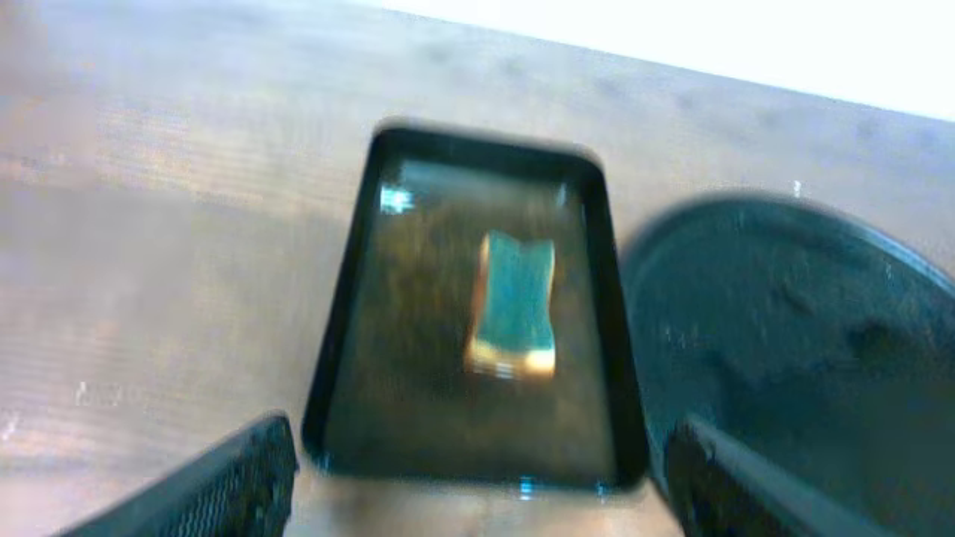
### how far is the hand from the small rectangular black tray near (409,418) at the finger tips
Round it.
20 centimetres

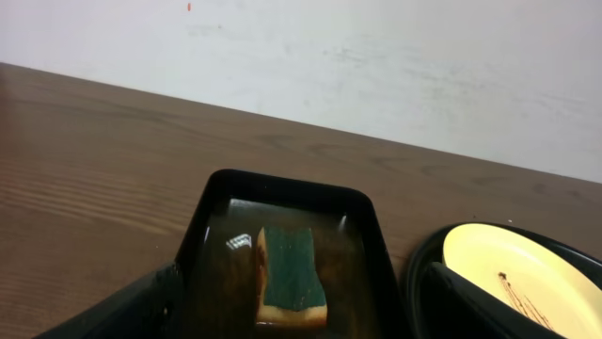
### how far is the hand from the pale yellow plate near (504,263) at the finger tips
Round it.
37 centimetres

